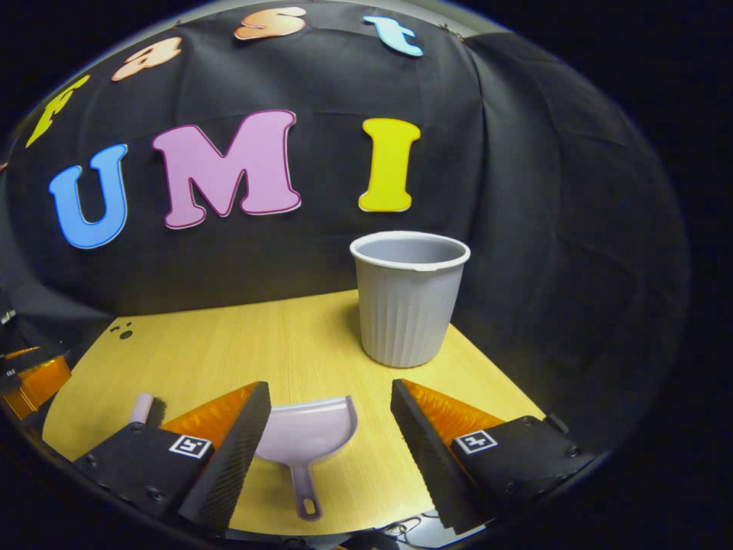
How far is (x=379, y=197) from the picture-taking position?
2.055 ft

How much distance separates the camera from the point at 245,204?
505 millimetres

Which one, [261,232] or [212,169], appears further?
[261,232]

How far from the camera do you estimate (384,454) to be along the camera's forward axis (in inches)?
10.19

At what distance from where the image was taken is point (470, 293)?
865 millimetres

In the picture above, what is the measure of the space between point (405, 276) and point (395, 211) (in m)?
0.37

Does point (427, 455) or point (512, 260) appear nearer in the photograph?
point (427, 455)

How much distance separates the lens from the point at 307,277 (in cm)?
68.0

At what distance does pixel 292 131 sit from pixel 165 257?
495mm

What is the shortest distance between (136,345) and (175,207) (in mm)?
444

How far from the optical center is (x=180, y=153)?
371 millimetres

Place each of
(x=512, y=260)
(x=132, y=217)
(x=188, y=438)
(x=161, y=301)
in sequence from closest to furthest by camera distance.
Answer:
(x=188, y=438)
(x=132, y=217)
(x=161, y=301)
(x=512, y=260)

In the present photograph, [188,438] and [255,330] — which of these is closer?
[188,438]

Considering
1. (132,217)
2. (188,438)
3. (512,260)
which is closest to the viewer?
(188,438)

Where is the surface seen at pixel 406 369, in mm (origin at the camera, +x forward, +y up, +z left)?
(444, -207, -84)

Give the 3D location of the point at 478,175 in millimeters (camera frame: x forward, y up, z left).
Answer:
(710, 380, -395)

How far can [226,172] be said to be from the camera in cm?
44.6

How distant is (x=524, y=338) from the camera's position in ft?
2.36

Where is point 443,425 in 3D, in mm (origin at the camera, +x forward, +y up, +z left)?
(84, -73, -37)

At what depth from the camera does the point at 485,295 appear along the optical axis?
825 mm

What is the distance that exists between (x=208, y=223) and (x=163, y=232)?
0.13 metres

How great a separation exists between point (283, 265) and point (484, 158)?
0.78 meters

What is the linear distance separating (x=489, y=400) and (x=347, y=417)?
0.26 metres
